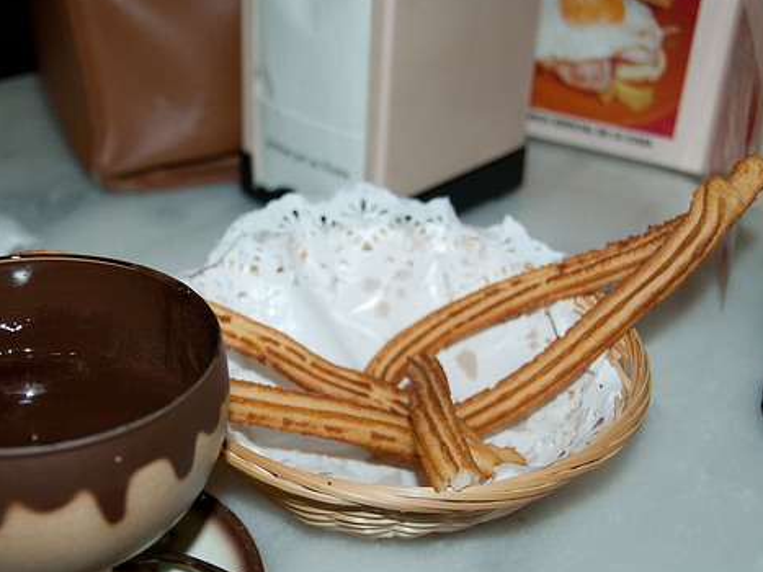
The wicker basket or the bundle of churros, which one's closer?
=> The wicker basket
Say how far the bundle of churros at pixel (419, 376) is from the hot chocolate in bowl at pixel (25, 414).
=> 15.3 centimeters
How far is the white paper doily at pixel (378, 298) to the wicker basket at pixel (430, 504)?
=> 17.2 centimeters
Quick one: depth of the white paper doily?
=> 57.3 centimeters
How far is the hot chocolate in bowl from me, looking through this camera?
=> 38.9 centimeters
